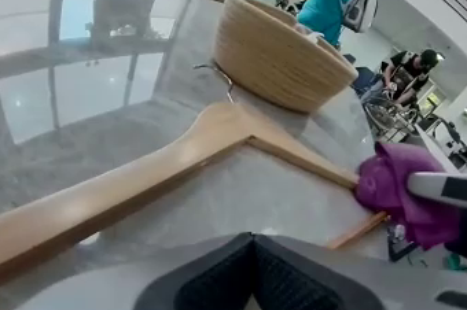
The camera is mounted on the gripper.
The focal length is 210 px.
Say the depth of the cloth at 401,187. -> 19.4cm
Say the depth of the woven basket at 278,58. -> 22.7cm
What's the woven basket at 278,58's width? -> 9.6cm
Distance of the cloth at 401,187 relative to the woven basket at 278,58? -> 20.0cm
